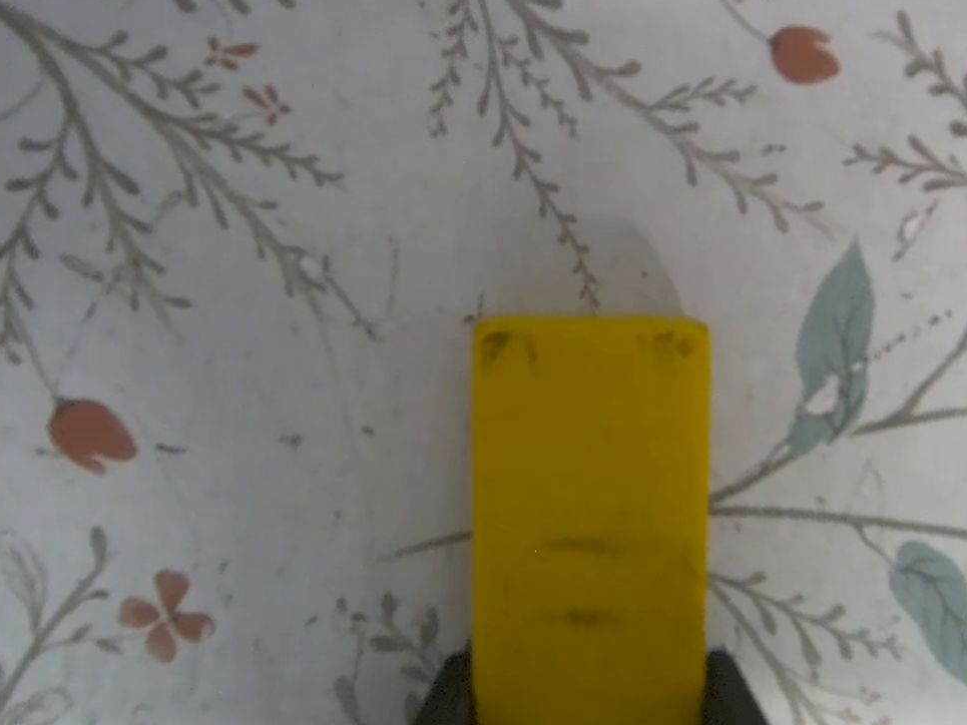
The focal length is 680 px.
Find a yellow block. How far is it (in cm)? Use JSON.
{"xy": [593, 394], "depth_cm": 8.0}
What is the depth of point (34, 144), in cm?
8.9
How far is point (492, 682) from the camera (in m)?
0.081
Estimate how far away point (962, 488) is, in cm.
9.8
